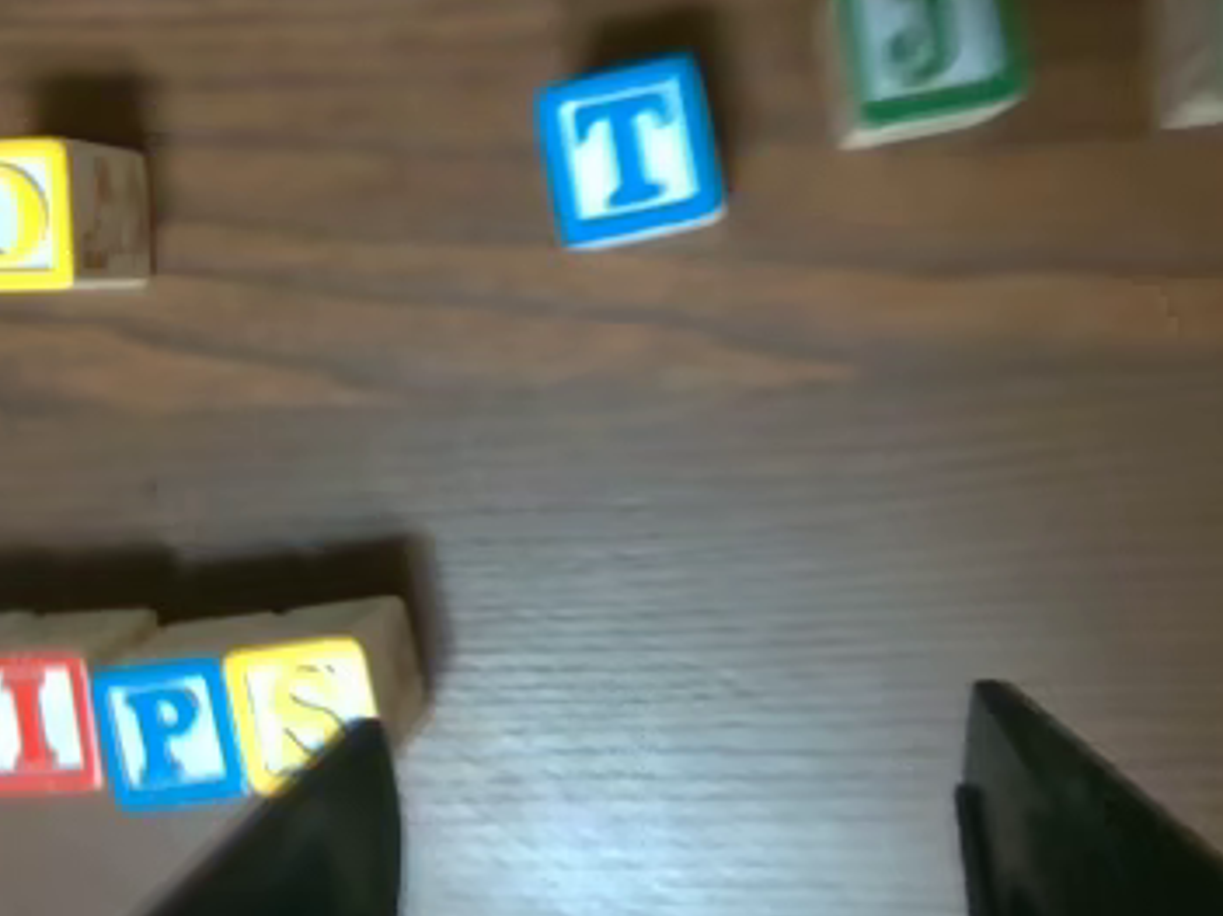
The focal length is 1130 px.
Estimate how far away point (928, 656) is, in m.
0.245
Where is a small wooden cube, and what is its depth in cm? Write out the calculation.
Location: (43, 224)
Opposite edges: (40, 141), (40, 290)
Apparent size = 290 - 141 = 149 px
True size ≈ 3.0 cm
Depth = focal length * true size / apparent size = 1130 * 3.0 / 149 = 22.8 cm
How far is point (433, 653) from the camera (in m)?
0.257
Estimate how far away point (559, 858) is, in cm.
25.9
